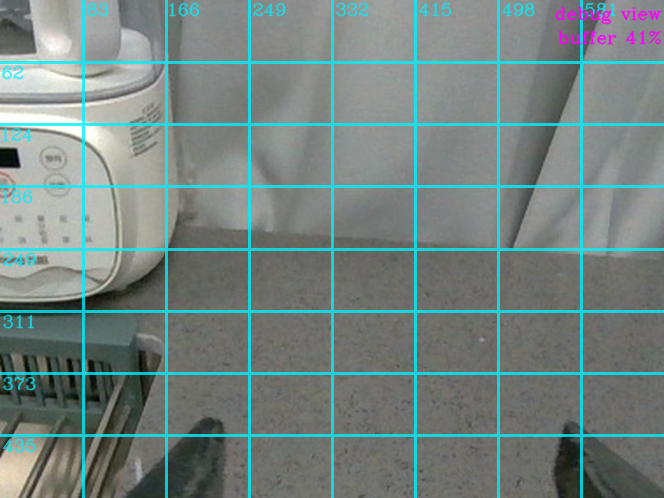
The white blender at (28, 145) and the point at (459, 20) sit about 345 mm from each other.
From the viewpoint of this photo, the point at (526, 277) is 649 mm away.
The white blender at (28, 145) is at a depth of 456 mm.
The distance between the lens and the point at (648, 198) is 680 mm.
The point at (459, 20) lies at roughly 582 mm from the camera.
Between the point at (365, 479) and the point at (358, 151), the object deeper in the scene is the point at (358, 151).
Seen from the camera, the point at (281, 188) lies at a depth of 699 mm.
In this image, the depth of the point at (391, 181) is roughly 656 mm.
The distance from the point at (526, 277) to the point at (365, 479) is 306 mm.
